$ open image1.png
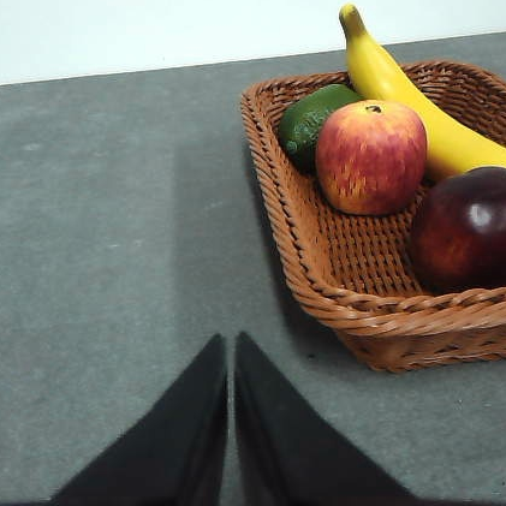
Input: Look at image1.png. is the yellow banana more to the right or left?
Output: right
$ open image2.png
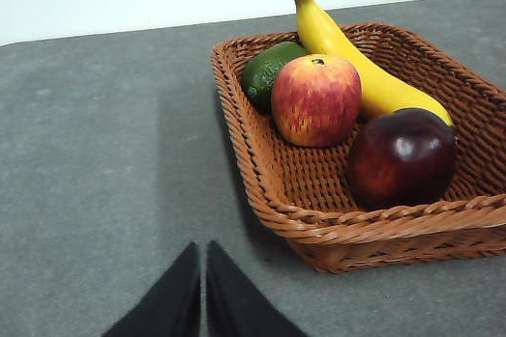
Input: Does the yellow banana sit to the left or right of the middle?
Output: right
